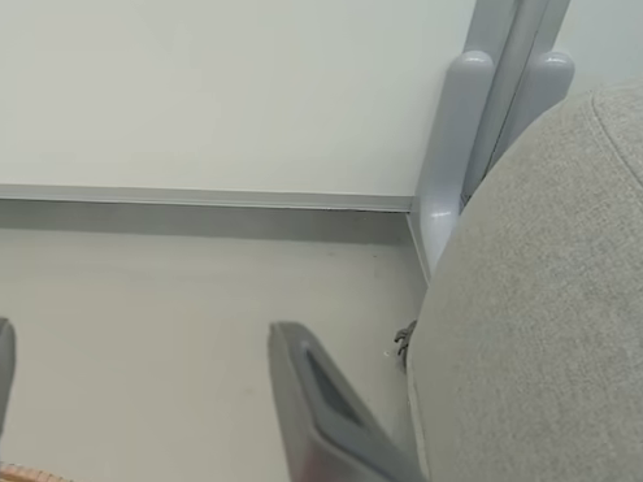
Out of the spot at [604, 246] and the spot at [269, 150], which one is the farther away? the spot at [269, 150]
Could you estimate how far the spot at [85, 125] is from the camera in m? approx. 0.648 m
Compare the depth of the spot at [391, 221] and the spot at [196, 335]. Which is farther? the spot at [391, 221]
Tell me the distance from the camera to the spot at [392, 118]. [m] approx. 0.680 m
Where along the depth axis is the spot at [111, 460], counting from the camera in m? approx. 0.513 m
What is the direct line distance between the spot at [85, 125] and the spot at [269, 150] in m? approx. 0.196 m
